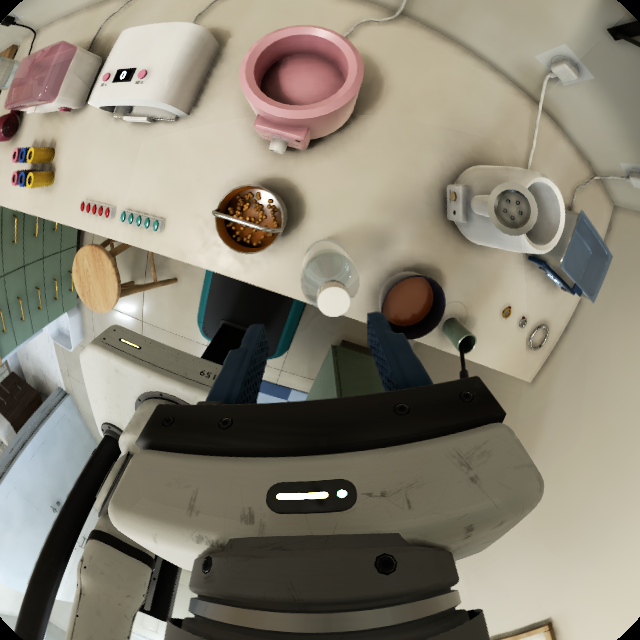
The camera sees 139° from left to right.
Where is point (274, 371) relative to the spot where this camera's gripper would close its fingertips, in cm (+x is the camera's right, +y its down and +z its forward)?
(-26.2, 29.1, 133.0)

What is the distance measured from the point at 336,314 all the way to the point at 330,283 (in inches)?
1.22

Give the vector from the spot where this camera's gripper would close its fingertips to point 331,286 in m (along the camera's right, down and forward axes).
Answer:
(0.013, -0.039, 0.083)

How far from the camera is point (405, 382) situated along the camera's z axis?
97mm

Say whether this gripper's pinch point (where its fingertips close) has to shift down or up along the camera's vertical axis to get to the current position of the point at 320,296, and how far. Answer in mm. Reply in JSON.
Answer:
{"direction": "up", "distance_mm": 30}

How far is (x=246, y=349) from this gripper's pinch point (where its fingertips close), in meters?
0.049

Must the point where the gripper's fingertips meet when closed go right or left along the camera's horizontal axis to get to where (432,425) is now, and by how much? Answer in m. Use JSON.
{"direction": "right", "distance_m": 0.031}

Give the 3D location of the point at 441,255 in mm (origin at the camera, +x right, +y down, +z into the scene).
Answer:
(215, -114, 423)

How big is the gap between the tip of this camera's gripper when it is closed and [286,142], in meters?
0.289

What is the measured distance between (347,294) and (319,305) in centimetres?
2.9

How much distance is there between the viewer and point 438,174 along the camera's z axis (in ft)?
1.187

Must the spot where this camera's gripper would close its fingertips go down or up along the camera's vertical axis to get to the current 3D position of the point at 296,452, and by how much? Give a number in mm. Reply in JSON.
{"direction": "down", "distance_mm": 25}

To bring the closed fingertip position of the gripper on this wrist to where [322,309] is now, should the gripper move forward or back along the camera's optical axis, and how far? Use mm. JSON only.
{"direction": "forward", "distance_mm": 92}

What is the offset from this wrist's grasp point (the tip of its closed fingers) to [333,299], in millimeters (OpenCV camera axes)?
(15, -27, 88)

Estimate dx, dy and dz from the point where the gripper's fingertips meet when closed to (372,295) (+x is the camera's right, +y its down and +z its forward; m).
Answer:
(0.094, -0.051, 0.290)

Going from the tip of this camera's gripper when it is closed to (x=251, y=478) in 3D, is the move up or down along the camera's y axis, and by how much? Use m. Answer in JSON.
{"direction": "down", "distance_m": 0.029}

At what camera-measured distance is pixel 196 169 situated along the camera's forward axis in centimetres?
35.1

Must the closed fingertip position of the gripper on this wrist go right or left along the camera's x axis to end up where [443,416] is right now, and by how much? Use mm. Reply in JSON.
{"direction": "right", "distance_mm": 35}

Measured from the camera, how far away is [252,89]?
0.213 m

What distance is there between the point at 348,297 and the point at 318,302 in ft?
0.096
